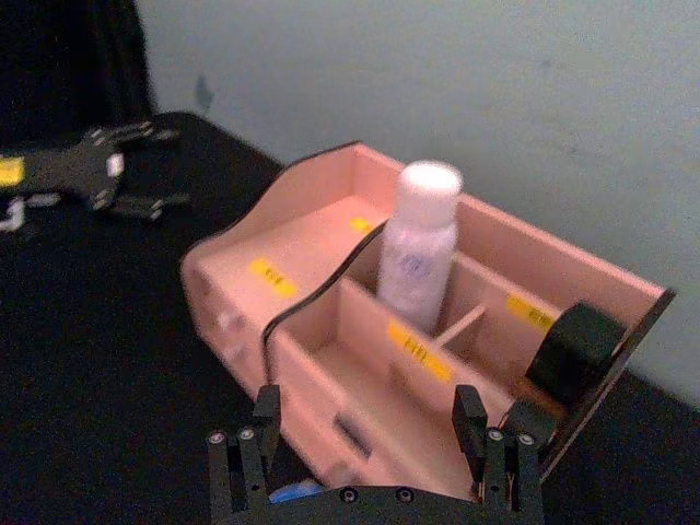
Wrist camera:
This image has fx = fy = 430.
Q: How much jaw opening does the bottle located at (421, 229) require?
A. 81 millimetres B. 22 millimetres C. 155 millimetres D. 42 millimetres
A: D.
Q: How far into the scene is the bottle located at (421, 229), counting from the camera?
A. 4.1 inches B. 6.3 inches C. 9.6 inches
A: C.
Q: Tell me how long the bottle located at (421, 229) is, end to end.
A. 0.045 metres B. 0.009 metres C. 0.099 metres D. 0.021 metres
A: C.
